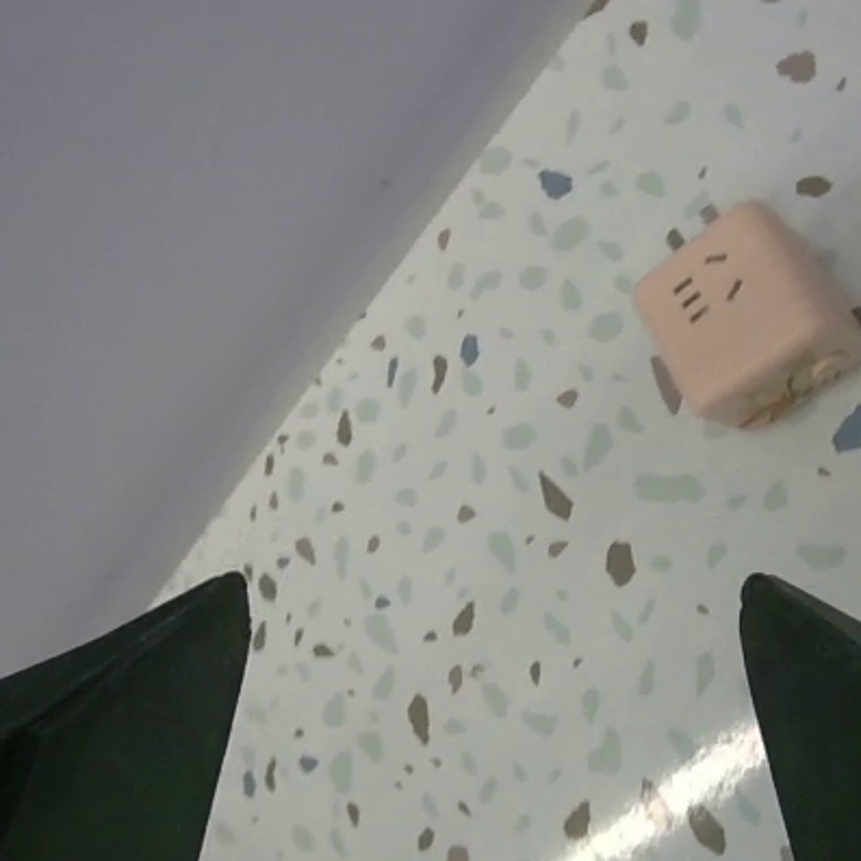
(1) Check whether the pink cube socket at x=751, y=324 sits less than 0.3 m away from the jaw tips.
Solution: Yes
